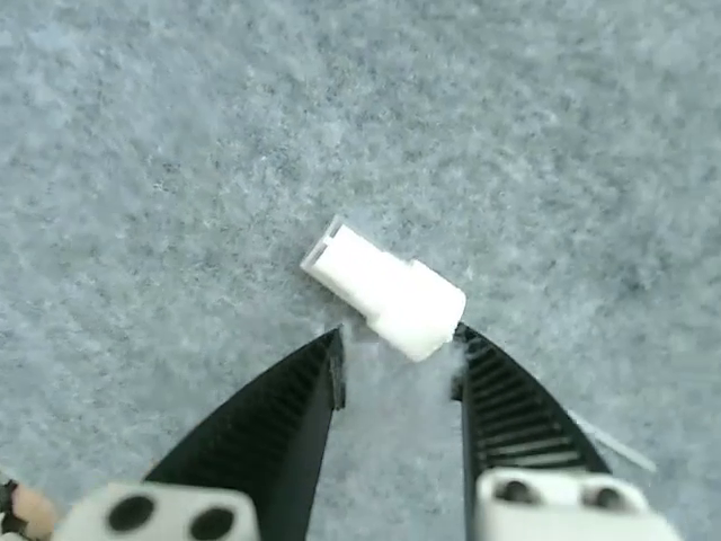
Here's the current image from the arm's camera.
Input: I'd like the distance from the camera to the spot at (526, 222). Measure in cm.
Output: 14.0cm
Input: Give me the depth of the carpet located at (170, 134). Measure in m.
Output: 0.132m
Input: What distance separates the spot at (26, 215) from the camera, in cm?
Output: 14.2cm
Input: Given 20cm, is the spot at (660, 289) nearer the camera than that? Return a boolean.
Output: true
